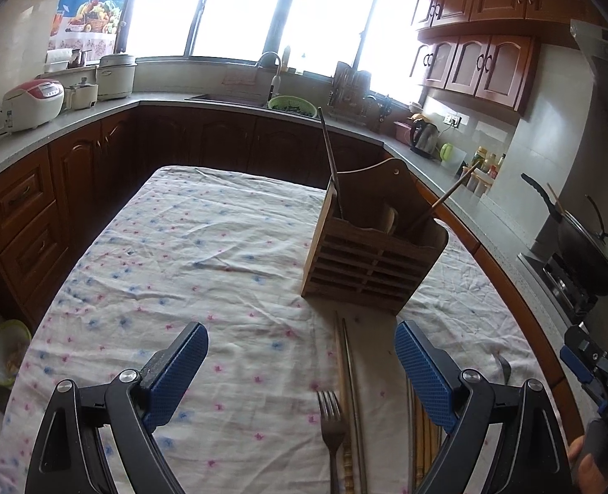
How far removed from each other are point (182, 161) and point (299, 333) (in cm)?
137.7

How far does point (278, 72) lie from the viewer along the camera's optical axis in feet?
4.68

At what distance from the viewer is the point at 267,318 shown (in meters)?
0.28

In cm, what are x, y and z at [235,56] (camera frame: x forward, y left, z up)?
(155.2, 52.4, 149.0)

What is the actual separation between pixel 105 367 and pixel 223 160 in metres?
1.34

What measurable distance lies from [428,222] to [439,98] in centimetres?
194.8

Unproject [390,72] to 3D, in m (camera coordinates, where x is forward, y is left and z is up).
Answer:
(1.668, -0.719, 1.432)

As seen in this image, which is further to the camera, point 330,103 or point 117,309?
point 330,103

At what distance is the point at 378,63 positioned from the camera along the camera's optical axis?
5.349 feet

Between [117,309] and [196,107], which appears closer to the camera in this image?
[117,309]

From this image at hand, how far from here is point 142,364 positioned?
187mm

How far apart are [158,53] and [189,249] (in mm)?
2177

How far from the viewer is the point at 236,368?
0.22 m

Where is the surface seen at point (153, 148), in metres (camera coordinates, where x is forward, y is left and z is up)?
(1.226, 0.867, 0.577)

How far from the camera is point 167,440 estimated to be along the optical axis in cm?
14.3

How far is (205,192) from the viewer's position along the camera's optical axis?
1.526 ft

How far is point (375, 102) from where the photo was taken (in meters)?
1.51

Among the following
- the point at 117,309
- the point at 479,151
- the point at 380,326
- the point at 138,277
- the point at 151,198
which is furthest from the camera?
the point at 479,151

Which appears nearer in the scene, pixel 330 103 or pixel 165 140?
pixel 165 140

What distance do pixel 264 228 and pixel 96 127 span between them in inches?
41.38

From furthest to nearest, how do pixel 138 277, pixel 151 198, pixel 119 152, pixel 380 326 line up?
1. pixel 119 152
2. pixel 151 198
3. pixel 380 326
4. pixel 138 277

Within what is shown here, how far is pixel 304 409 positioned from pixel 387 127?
1.88 m

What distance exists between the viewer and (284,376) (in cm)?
22.7
